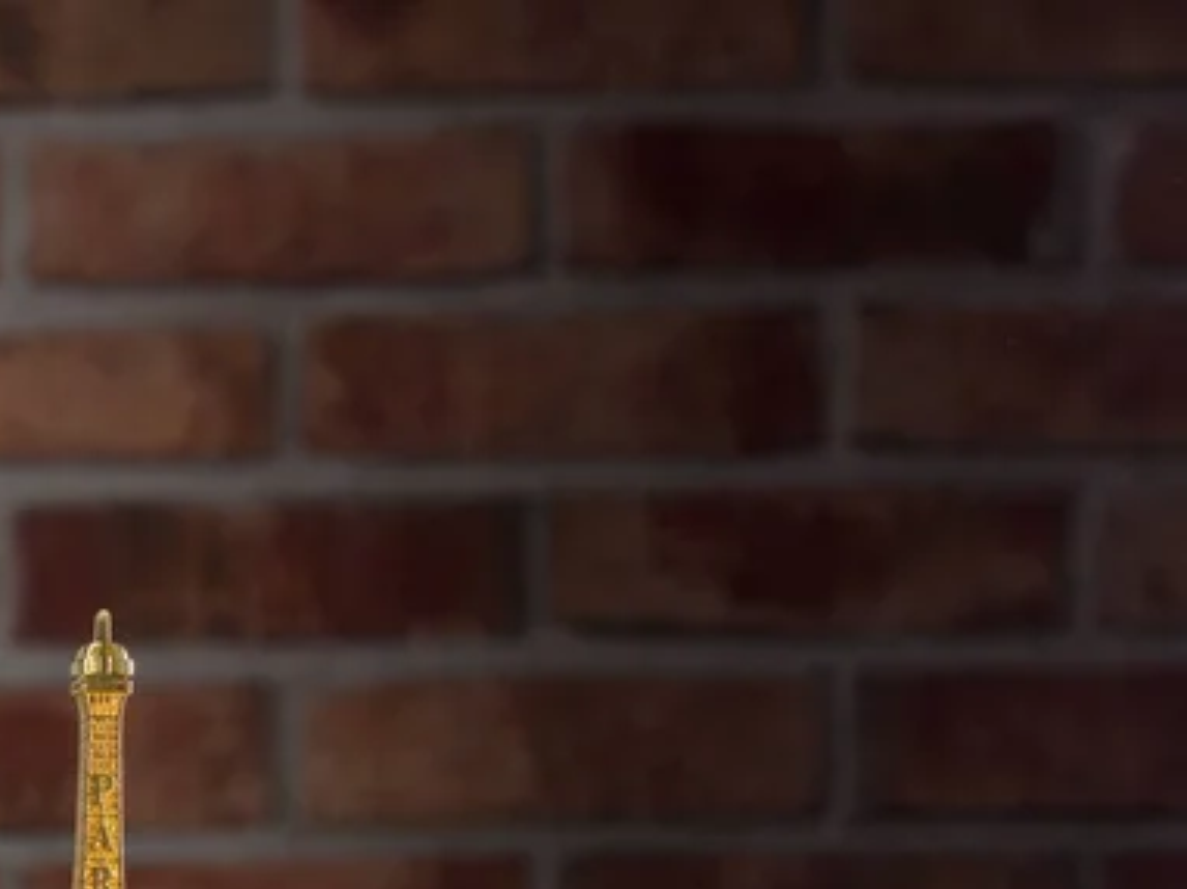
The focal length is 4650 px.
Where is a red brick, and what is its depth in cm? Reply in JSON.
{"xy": [567, 750], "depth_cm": 184.7}
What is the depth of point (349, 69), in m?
1.870
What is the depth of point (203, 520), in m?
1.858
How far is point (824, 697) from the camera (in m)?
1.849
